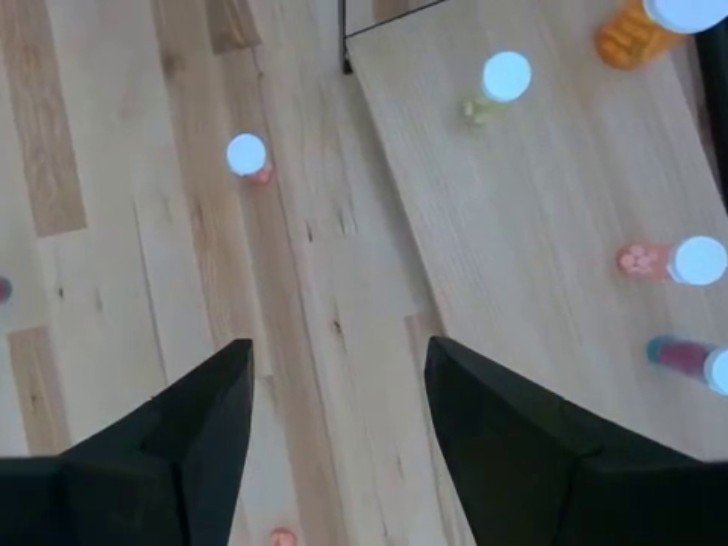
Question: Does the orange bottle at pixel (631, 35) fall outside a 30 inches radius around the gripper's fingertips? Return a boolean.
Answer: False

Question: Should the robot move its gripper left or right to get away from the shelf board at pixel (533, 199)?
Answer: Left.

